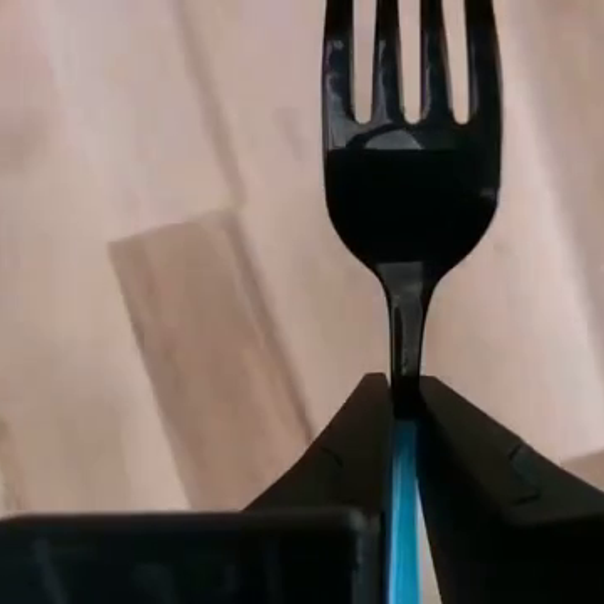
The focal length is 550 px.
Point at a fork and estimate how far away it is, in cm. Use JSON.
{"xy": [410, 173], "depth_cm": 9.2}
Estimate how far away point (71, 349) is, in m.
0.164
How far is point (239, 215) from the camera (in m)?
0.163
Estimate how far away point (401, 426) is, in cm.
9.2
